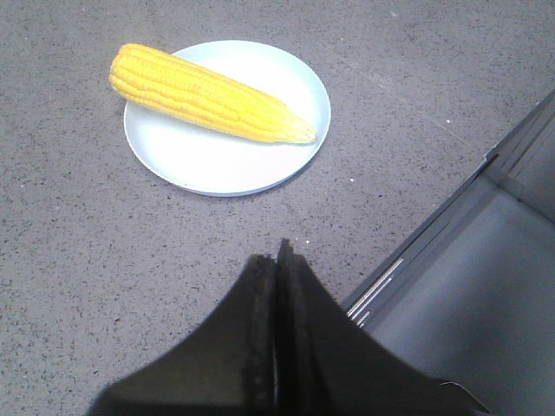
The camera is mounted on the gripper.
depth from camera for pixel (86, 243)
In cm, please. Just the number. 33.0
How far is pixel (306, 25) away from pixel (310, 360)? In cm, please. Just the number. 46.5
Find the distance between pixel (309, 243) and the camera. In cm, please. Just the number. 33.2
Work out whether pixel (306, 25) or pixel (48, 203) is the more distant one. pixel (306, 25)
If you measured from the camera, would pixel (310, 360) or pixel (93, 188) be closer? pixel (310, 360)
